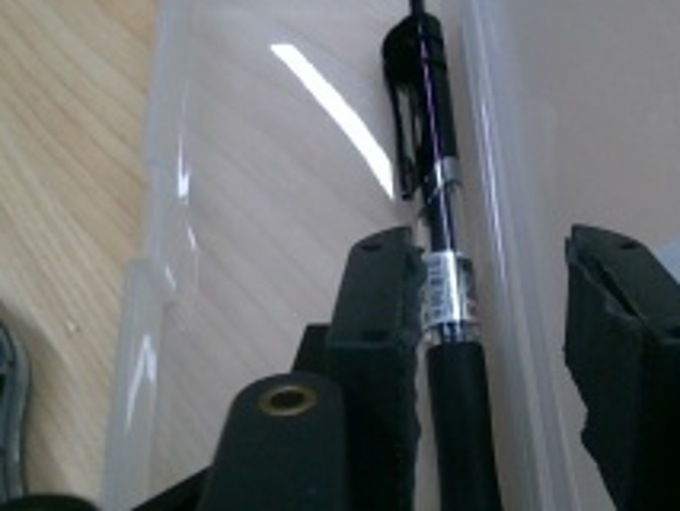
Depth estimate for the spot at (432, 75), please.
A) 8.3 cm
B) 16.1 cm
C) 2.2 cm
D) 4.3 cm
B) 16.1 cm
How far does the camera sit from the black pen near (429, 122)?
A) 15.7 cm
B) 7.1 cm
A) 15.7 cm
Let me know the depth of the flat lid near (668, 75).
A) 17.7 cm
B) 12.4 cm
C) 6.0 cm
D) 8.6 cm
A) 17.7 cm
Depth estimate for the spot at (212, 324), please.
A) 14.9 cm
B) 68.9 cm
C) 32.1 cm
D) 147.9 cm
A) 14.9 cm
